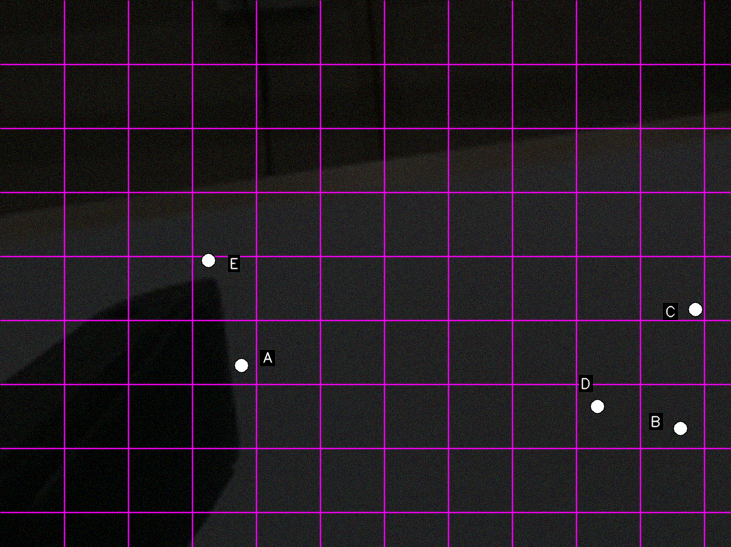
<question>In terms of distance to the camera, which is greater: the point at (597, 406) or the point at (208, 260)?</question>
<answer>the point at (208, 260)</answer>
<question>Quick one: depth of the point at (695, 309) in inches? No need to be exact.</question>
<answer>It's roughly 12 inches from the lens.</answer>
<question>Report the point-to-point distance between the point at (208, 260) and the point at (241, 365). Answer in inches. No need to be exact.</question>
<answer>Best guess: 4 inches.</answer>
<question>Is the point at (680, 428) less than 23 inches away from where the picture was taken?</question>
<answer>Yes.</answer>
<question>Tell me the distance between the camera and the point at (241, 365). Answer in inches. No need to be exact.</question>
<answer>Somewhere near 12 inches.</answer>
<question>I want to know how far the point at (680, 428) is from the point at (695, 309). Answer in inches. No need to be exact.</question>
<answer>3 inches or so.</answer>
